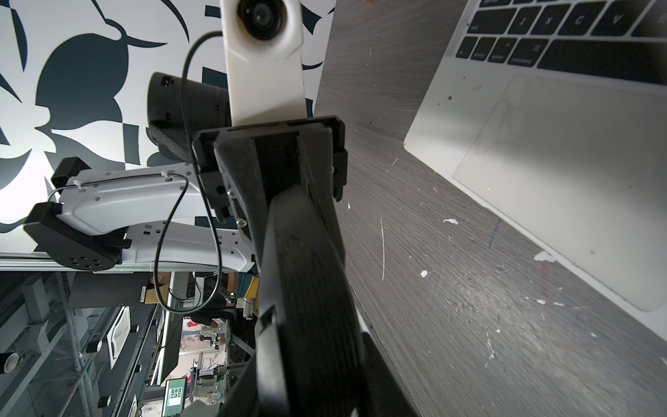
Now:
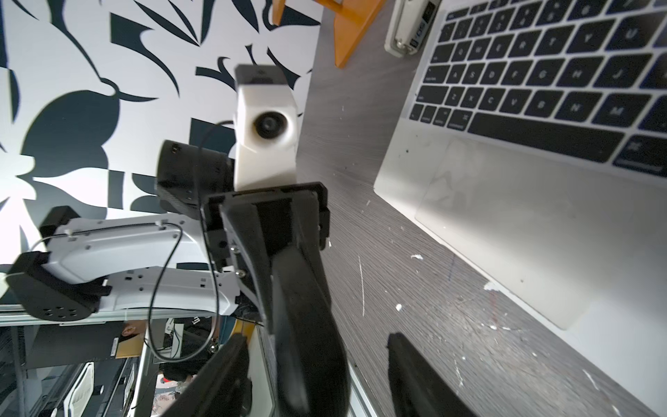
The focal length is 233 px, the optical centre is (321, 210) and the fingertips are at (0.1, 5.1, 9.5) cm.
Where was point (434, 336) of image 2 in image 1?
[464, 306]
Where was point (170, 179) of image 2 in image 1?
[163, 118]
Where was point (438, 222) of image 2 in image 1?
[484, 179]
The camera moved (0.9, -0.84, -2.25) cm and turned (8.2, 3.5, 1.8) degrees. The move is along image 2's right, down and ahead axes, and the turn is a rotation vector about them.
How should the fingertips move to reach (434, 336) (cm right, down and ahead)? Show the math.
In image 1: (464, 306)
Lens distortion: small
Without the rotation = (464, 306) rotated by (-8.2, -3.5, -1.8) degrees = (458, 339)
Shift in x = 458 - 434 = 24 px
Pixels from centre = 458 - 321 = 137 px
Depth = (focal length * move right - pixels from centre * move ahead) / shift = (233 * 0.9 - 137 * (-2.25)) / 24 = (209.7 - (-308.25)) / 24 = 517.95 / 24 = 21.6 cm
Right of the camera ~ 10.6 cm
Down from the camera ~ 10.9 cm
Offset = (right, down, depth) - fingertips = (10.6, 10.9, 21.6) - (0.1, 5.1, 9.5) = (10.5, 5.8, 12.1) cm
Would the fingertips close on that exact spot? no
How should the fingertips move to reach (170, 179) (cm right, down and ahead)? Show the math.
In image 1: (163, 118)
Lens distortion: small, but non-square pixels can throw off triangulation
Depth ~ 21.4 cm
Right of the camera ~ -13.8 cm
Down from the camera ~ -2.6 cm
Offset = (right, down, depth) - fingertips = (-13.8, -2.6, 21.4) - (0.1, 5.1, 9.5) = (-13.9, -7.7, 11.9) cm
Would the fingertips close on that exact spot? no
